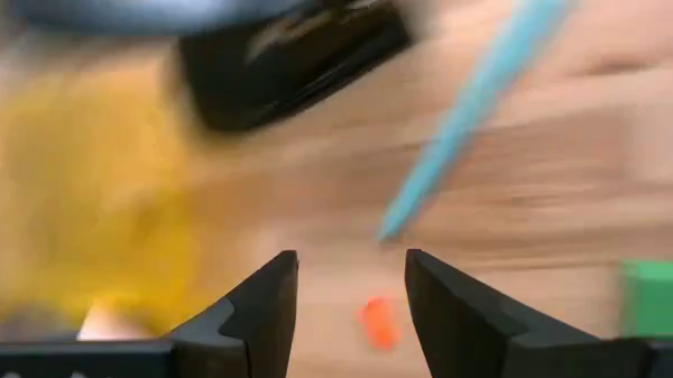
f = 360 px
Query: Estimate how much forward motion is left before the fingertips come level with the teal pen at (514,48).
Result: approx. 9.0 centimetres
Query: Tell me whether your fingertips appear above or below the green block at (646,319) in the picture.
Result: above
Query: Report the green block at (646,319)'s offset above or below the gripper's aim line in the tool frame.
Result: down 4.3 centimetres
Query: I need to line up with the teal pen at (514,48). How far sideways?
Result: right 8.1 centimetres
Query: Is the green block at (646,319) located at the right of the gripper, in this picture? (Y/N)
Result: Y
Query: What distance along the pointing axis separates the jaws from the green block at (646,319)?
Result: approx. 2.6 centimetres
